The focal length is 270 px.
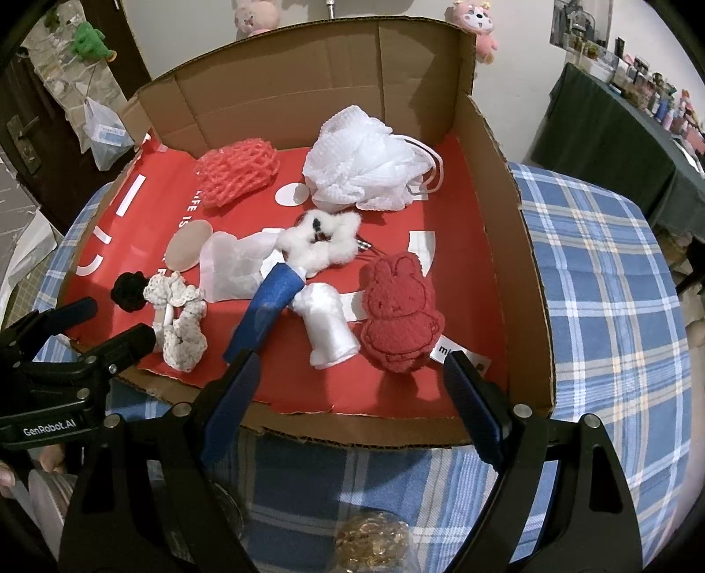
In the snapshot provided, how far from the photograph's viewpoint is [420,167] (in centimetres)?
18.3

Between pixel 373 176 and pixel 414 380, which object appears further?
pixel 373 176

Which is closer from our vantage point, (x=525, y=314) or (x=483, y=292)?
(x=525, y=314)

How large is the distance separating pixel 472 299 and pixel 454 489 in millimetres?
119

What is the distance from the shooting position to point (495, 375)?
122mm

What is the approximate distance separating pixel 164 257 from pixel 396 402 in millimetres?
241

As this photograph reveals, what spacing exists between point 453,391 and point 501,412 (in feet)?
0.099

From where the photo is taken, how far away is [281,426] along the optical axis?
0.114m

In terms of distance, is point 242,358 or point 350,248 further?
point 350,248

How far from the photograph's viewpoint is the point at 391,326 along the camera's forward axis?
0.455 ft

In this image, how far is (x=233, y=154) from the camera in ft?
0.661

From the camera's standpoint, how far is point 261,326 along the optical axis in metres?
0.159

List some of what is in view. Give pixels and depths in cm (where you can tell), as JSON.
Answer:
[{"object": "box", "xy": [507, 176], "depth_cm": 12.1}, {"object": "blue plaid cloth", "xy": [617, 309]}, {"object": "red bunny", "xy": [399, 304], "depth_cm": 14.2}, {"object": "fluffy white toy", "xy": [320, 245], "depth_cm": 18.1}]

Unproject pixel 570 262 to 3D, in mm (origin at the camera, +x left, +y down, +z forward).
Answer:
(-187, -16, 174)

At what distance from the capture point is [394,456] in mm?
129

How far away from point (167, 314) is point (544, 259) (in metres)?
0.299

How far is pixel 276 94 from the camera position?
217mm

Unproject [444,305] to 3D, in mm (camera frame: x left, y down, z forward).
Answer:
(-61, 16, 169)
